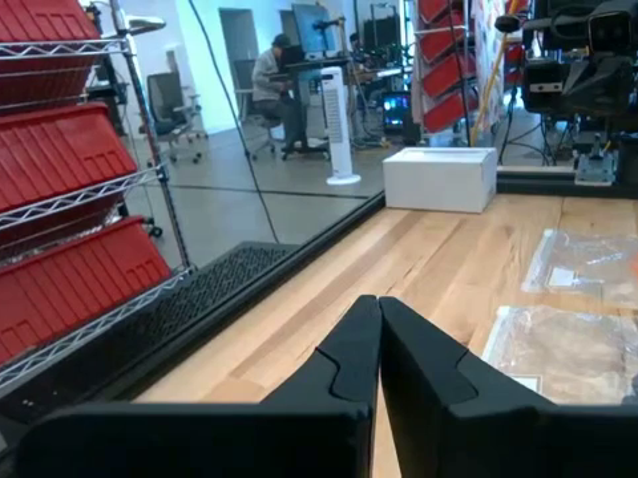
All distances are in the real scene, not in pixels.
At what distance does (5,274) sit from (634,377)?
4.100ft

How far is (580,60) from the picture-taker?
1.634 feet

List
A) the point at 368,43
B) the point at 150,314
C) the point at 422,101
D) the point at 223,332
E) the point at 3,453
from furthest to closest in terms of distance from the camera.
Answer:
the point at 368,43 → the point at 422,101 → the point at 150,314 → the point at 223,332 → the point at 3,453

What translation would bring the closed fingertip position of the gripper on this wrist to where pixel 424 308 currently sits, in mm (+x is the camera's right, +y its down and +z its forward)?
(89, 49, 314)

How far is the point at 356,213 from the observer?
671 mm

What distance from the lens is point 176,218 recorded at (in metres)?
1.337

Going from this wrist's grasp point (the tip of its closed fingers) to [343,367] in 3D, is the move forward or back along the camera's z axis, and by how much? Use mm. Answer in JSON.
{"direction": "back", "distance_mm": 42}

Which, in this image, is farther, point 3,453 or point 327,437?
point 3,453

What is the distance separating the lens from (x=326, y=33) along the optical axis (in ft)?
13.679

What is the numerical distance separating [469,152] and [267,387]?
498 millimetres

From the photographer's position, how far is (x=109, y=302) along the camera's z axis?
1.206m

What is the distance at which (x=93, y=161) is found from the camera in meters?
1.136

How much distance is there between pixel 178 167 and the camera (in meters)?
5.075

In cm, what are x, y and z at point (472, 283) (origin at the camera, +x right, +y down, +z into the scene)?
(16.5, 4.8, 45.3)

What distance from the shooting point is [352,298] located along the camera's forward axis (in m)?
0.463

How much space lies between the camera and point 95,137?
1.165 m

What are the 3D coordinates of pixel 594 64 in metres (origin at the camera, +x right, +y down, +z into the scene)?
(0.317, -0.201, 0.476)

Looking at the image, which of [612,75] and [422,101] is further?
[422,101]

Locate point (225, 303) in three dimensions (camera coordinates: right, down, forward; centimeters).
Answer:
(-9.8, 6.8, 45.8)

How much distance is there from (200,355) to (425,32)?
12.520ft

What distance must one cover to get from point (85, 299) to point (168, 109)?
449.7 cm

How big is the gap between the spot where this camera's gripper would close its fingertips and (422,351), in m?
0.035

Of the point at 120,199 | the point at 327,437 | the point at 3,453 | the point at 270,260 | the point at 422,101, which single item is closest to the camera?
the point at 327,437

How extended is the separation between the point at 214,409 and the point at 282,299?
451 mm

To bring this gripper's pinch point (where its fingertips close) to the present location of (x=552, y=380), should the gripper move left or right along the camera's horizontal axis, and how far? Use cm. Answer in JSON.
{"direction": "right", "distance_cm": 15.6}

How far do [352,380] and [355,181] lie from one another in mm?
3709

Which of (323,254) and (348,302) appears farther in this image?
(323,254)
